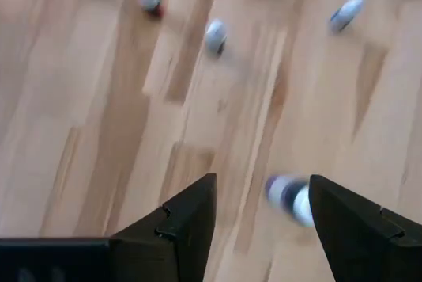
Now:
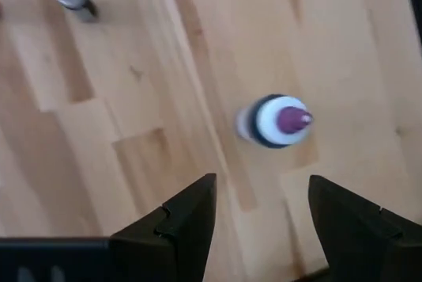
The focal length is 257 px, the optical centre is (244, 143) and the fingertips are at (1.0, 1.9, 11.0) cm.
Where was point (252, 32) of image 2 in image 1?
[319, 122]
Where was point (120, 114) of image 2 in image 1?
[192, 126]
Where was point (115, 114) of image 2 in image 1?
[189, 124]
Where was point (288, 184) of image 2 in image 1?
[280, 252]
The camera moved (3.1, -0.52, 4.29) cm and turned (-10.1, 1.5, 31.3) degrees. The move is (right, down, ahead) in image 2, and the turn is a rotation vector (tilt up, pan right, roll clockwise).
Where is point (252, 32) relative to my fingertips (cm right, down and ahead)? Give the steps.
In image 1: (319, 122)
Lens distortion: small
With the camera's turn undone = (319, 122) rotated by (10.1, -1.5, -31.3) degrees = (280, 42)
Parallax in x = 280 - 252 = 28 px
Pixels from centre = 280 - 244 = 36 px
Depth = (focal length · move right - pixels from centre · move ahead) / parallax = (257 · 3.1 - 36 · 4.29) / 28 = (796.7 - 154.44) / 28 = 642.26 / 28 = 22.9 cm
Right of the camera = (x - centre x) · depth / focal length = (252 - 244) · 22.9 / 257 = 0.7 cm
Down from the camera = (y - centre y) · depth / focal length = (32 - 143) · 22.9 / 257 = -9.9 cm
From the fingertips = (right, down, depth) - fingertips = (0.7, -9.9, 22.9) - (1.0, 1.9, 11.0) = (-0.3, -11.8, 11.9) cm
Between the fingers? no
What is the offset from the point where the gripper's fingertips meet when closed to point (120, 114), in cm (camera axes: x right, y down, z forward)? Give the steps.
In image 1: (192, 126)
Lens distortion: small
With the camera's turn undone = (192, 126) rotated by (10.1, -1.5, -31.3) degrees = (171, 114)
Parallax in x = 171 - 120 = 51 px
Pixels from centre = 171 - 244 = -73 px
Depth = (focal length · move right - pixels from centre · move ahead) / parallax = (257 · 3.1 - (-73) · 4.29) / 51 = (796.7 - (-313.17)) / 51 = 1109.87 / 51 = 21.8 cm
Right of the camera = (x - centre x) · depth / focal length = (120 - 244) · 21.8 / 257 = -10.5 cm
Down from the camera = (y - centre y) · depth / focal length = (114 - 143) · 21.8 / 257 = -2.5 cm
From the fingertips = (right, down, depth) - fingertips = (-10.5, -2.5, 21.8) - (1.0, 1.9, 11.0) = (-11.5, -4.4, 10.8) cm
Between the fingers? no
